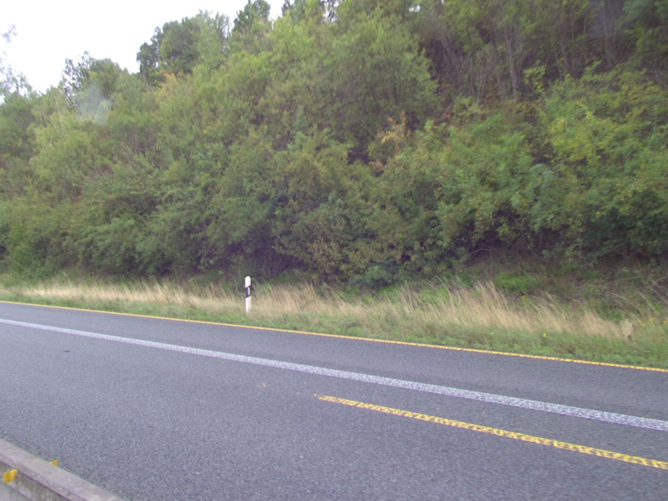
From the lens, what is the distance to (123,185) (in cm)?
2069

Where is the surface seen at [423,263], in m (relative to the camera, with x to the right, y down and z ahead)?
(2.16, 0.31, 13.41)

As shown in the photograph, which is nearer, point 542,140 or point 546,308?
point 546,308

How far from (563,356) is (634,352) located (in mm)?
913

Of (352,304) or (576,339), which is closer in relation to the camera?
(576,339)

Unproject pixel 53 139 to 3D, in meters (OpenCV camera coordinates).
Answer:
(-16.39, -6.33, 29.48)

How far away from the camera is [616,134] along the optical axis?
465 inches

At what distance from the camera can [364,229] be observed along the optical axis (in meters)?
14.8

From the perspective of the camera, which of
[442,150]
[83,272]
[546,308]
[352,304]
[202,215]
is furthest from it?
[83,272]

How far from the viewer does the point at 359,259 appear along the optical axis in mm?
13964

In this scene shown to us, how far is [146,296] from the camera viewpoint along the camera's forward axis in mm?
16806

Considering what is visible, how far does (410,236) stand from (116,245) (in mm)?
11979

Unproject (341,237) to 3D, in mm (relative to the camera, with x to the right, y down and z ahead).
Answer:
(168, -344, 14352)

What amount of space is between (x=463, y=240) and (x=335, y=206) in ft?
11.8

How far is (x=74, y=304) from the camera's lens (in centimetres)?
1640

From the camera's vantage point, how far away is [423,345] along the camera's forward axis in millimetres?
8888

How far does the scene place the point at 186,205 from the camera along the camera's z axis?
17.4m

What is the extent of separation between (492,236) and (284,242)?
5.45 meters

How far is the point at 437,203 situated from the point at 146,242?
11.7 metres

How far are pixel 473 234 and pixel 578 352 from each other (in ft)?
16.1

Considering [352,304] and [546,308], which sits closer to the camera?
[546,308]

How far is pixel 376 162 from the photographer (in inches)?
711

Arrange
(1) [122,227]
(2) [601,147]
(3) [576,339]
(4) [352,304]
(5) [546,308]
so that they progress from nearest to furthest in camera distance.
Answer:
(3) [576,339], (2) [601,147], (5) [546,308], (4) [352,304], (1) [122,227]
